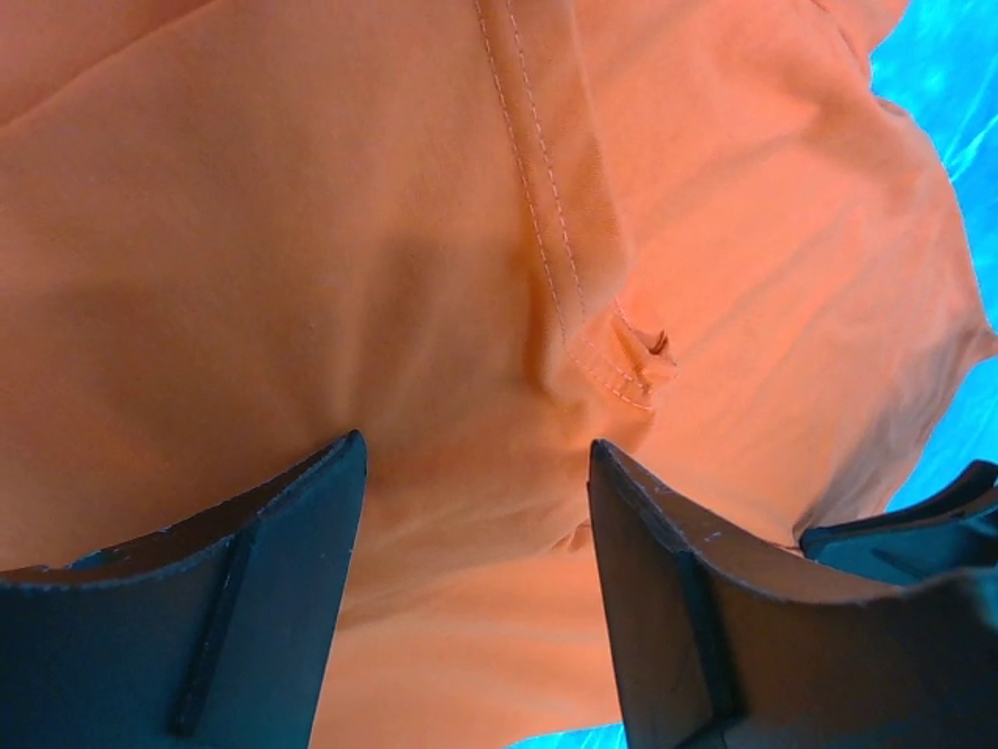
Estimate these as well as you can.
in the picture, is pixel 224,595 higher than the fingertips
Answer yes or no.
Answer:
No.
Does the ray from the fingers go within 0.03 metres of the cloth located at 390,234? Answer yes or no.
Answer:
No.
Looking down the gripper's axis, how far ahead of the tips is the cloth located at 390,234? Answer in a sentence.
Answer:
In the gripper's forward direction, the gap from the tips to the cloth located at 390,234 measures 0.025 metres.
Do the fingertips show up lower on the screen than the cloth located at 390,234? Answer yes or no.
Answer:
Yes.
